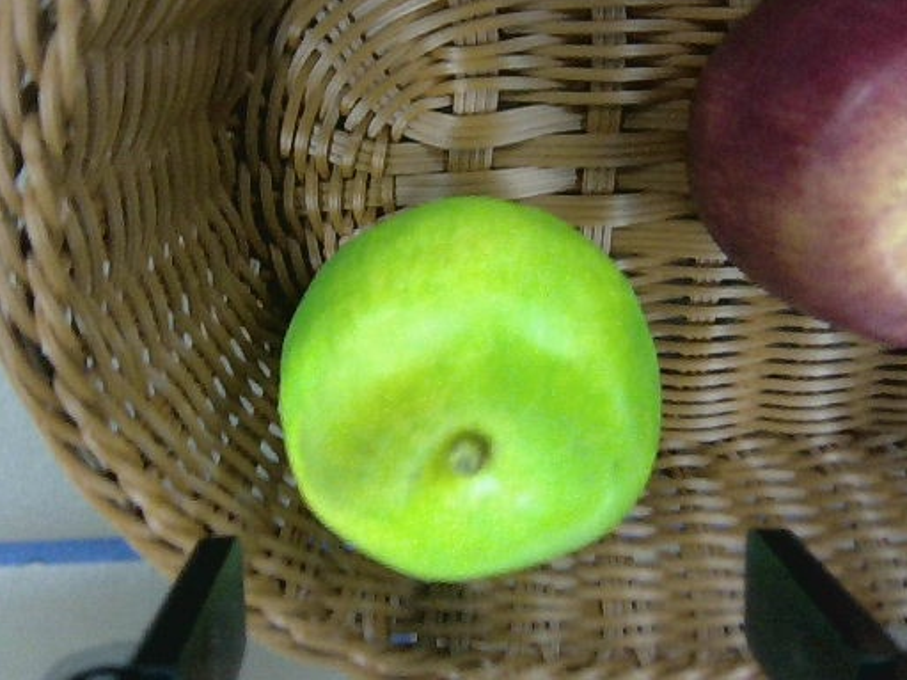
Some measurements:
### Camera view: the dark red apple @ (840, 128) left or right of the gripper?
right

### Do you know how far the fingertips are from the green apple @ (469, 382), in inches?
1.5

